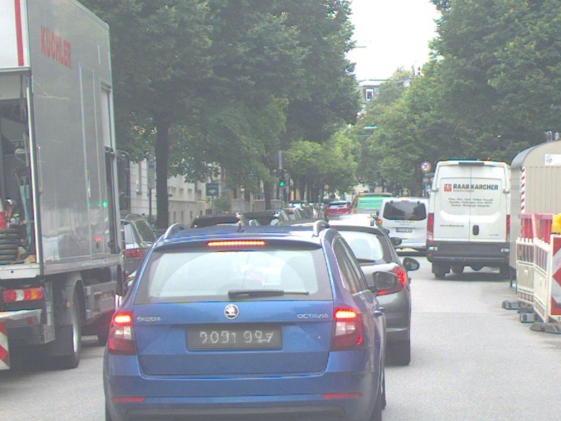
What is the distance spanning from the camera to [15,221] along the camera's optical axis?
1940 cm

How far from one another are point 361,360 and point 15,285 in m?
9.07

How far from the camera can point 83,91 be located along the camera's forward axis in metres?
19.4

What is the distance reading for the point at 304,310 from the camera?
12334 millimetres

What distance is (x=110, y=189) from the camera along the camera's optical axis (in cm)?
2266

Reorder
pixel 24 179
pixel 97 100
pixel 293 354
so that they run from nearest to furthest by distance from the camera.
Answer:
1. pixel 293 354
2. pixel 24 179
3. pixel 97 100

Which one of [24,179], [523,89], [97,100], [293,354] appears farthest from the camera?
[523,89]

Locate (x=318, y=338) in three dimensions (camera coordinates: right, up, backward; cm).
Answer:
(23, -75, -1233)

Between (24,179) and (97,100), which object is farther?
(97,100)

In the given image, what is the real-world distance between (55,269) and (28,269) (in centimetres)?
24

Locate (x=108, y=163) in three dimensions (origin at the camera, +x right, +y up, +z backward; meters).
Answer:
(-1.85, 0.51, -22.56)

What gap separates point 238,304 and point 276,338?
0.99 feet

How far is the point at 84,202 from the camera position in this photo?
68.2 ft

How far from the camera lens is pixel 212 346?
12395mm

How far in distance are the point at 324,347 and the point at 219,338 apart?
621 mm

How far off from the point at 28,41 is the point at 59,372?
11.9 feet

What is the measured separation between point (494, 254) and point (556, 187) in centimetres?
763

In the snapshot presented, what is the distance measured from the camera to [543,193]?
1525 inches

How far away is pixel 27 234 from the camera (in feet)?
63.0

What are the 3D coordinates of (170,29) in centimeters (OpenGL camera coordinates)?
(-188, 306, -3578)

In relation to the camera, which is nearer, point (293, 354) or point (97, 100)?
point (293, 354)

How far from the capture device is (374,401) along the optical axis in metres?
12.3
